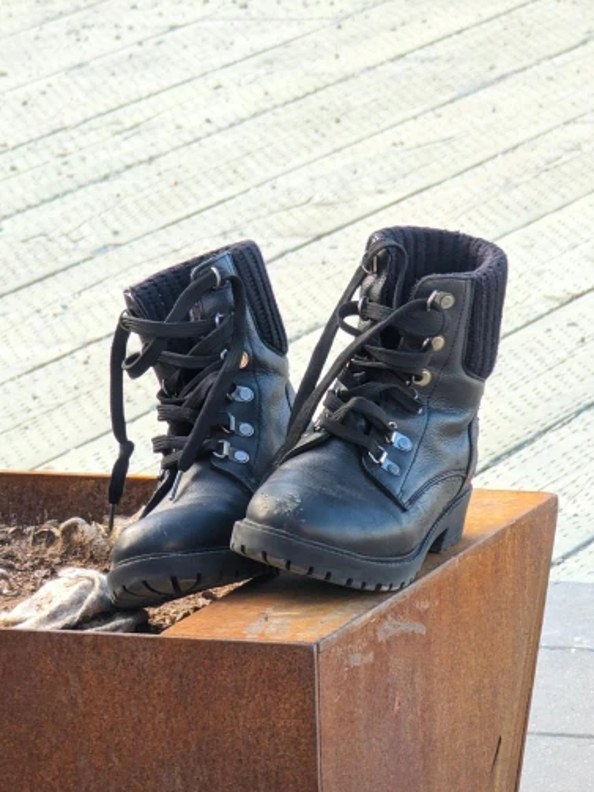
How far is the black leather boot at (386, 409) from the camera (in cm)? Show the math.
Edges: (480, 239), (325, 583)
Actual size ≈ 21.5 cm
Apparent size = √((480 − 325)² + (583 − 239)²) = 377 px
Focal length ≈ 4060 px
Distance = focal length × actual size / apparent size = 4060 × 21.5 / 377 = 231.5 cm
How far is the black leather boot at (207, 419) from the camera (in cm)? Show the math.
Edges: (200, 256), (196, 594)
Actual size ≈ 19.7 cm
Apparent size = √((200 − 196)² + (594 − 256)²) = 338 px
Distance = focal length × actual size / apparent size = 4060 × 19.7 / 338 = 236.6 cm
